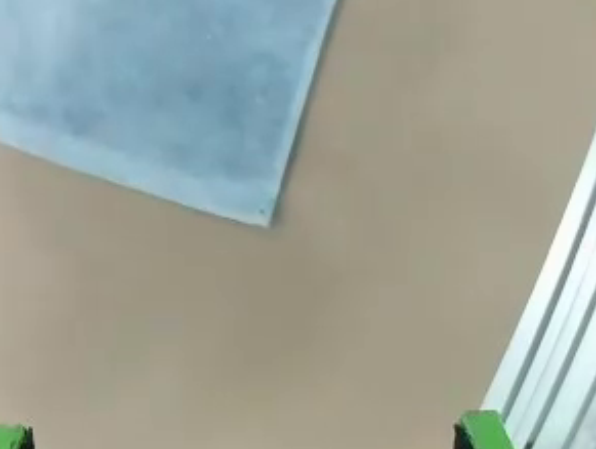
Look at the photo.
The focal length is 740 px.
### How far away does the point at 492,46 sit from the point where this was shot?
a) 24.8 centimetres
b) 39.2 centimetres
b)

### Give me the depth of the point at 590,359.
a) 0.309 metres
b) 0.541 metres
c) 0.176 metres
b)

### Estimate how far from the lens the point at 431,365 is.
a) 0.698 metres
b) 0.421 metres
b)

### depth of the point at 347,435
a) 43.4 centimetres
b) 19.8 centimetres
a)

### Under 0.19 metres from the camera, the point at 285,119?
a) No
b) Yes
a)

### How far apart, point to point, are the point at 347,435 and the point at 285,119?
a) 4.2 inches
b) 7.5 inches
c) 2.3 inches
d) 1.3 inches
b)

